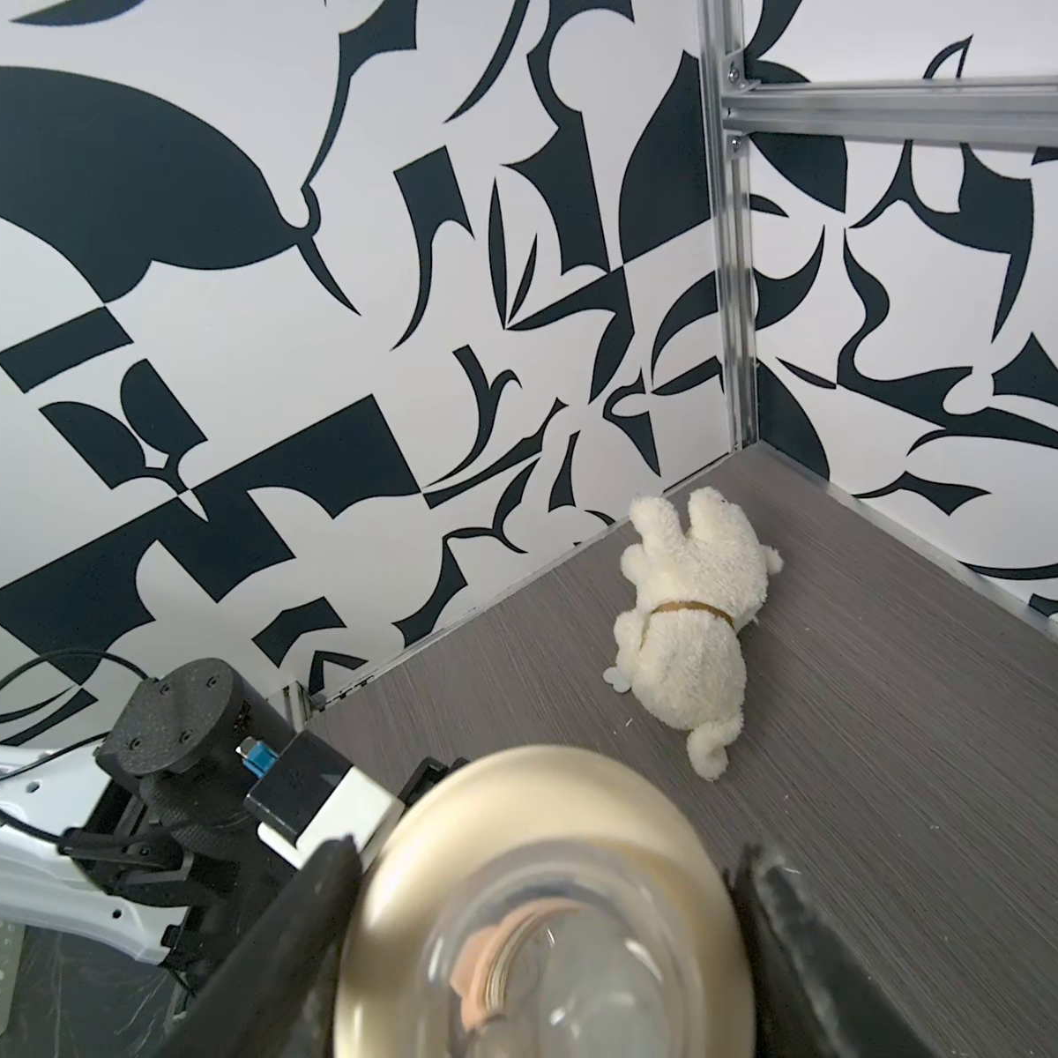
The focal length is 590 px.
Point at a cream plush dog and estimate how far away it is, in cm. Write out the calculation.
Pixel: (702, 570)
Edge pixels: (661, 720), (717, 492)
Size in pixels = sqrt((717 - 661)^2 + (720 - 492)^2) = 235 px
Actual size ≈ 23.2 cm
Depth = focal length * actual size / size in pixels = 590 * 23.2 / 235 = 58.2 cm
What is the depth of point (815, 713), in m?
0.573
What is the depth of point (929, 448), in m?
0.633
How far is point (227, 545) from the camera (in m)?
0.663
